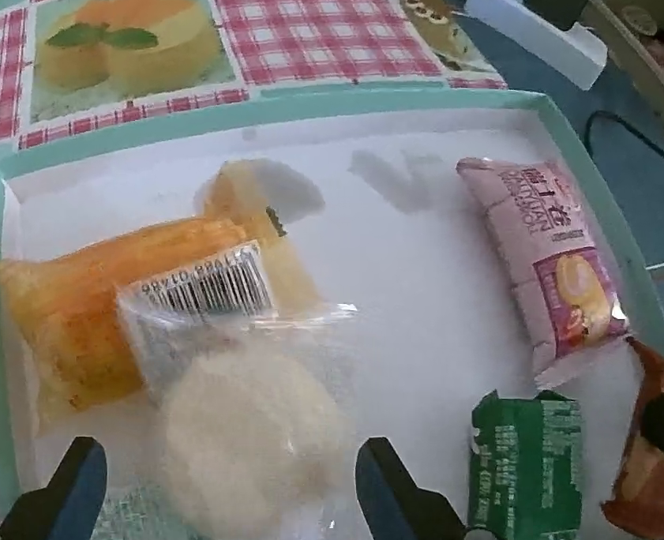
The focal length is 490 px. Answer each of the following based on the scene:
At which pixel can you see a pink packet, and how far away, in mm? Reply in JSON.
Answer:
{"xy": [546, 262], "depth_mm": 193}

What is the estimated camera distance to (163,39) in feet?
0.836

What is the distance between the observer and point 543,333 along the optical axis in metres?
0.189

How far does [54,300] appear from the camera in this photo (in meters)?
0.133

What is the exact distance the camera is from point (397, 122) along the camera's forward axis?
0.798ft

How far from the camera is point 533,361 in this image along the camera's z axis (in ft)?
0.627

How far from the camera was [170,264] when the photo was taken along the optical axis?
144 mm

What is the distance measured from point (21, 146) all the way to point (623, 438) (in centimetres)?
34.0

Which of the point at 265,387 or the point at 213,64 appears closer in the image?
the point at 265,387

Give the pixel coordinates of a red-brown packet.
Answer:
[653,475]

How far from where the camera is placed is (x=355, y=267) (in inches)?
8.25

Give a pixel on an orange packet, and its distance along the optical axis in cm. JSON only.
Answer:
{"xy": [88, 317], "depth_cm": 13.4}

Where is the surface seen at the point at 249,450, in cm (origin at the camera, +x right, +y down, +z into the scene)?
(-1.9, 4.4, 11.0)

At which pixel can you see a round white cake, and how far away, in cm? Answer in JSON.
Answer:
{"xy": [254, 451], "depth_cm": 11.0}

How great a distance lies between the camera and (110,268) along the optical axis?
0.456 ft

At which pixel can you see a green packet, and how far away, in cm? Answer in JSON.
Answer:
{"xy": [530, 467], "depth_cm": 16.0}

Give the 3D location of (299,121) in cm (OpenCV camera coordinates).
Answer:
(-1.3, -7.0, 22.2)

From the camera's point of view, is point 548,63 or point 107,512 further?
point 548,63

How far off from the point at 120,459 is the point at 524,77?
0.339 meters

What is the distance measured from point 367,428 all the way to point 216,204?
0.101 m

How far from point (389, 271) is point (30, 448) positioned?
0.164 meters

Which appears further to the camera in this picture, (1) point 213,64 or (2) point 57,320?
(1) point 213,64
